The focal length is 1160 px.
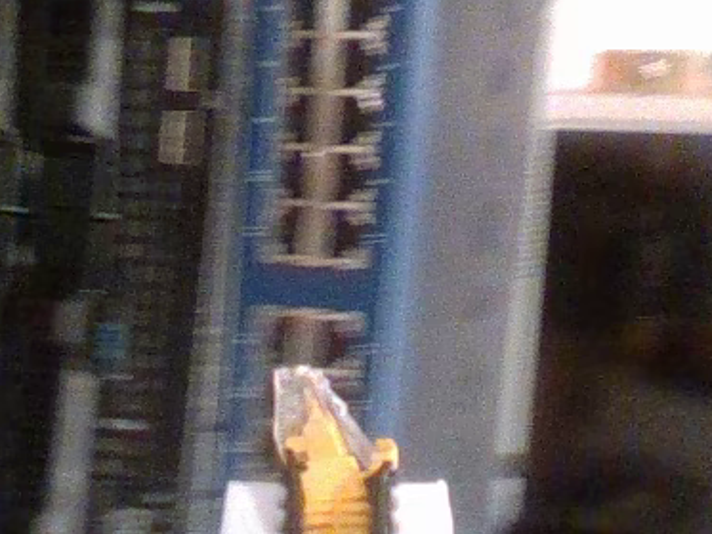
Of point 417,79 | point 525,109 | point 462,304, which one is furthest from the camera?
point 525,109

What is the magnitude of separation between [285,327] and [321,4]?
0.08 metres

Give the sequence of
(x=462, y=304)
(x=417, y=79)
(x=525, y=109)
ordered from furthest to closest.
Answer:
(x=525, y=109), (x=462, y=304), (x=417, y=79)

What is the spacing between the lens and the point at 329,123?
11.44 inches

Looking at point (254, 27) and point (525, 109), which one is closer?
point (254, 27)

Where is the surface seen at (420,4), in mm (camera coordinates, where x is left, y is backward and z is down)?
(-16, -286, -64)

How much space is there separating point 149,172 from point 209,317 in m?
0.04

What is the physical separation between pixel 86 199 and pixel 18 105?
30 mm

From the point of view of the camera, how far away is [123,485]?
0.29 m

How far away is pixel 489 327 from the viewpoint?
426mm

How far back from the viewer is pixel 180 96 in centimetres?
28.9

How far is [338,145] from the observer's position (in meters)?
0.29

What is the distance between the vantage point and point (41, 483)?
0.30 metres

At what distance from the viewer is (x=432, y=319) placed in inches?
13.12

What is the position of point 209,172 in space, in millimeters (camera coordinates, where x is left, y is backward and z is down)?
(37, -291, -24)

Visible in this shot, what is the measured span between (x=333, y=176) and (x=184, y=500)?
0.09 m

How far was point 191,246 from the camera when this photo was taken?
0.29m

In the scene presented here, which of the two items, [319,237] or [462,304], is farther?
[462,304]

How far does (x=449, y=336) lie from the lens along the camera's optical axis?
0.36m

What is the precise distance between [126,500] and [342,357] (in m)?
0.07

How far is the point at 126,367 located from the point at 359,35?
0.335ft

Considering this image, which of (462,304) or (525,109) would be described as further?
(525,109)

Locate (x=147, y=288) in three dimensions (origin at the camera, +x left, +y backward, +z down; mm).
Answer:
(53, -293, 6)
